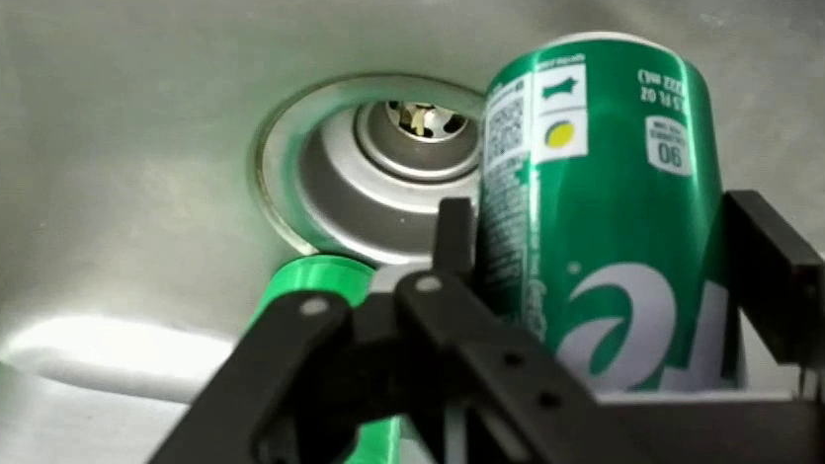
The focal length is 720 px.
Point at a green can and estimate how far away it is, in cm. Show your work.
Location: (612, 153)
Endpoints: (478, 227), (720, 205)
Size in the image = √((720 − 478)² + (227 − 205)²) = 243 px
Actual size ≈ 5.0 cm
Depth = focal length × actual size ÷ size in the image = 720 × 5.0 ÷ 243 = 14.8 cm
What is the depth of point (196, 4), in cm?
21.0
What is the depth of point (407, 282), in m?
0.122
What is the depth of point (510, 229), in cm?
14.6
